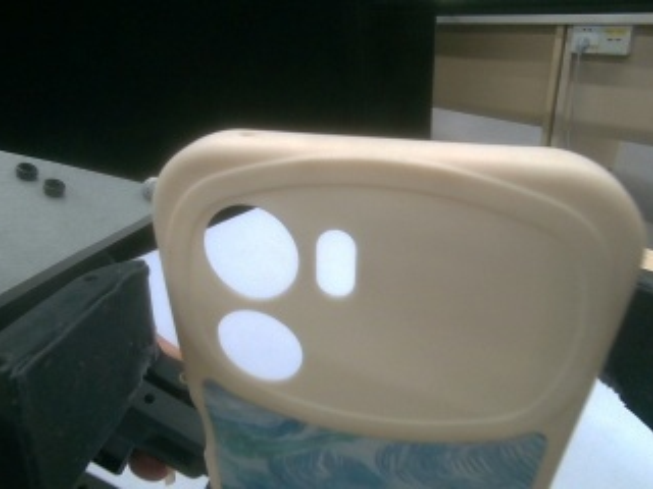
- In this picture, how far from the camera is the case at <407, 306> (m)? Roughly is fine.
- 0.06 meters
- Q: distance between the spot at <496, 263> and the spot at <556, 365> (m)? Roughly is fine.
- 0.02 meters
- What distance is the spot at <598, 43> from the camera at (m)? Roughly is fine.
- 1.36 meters
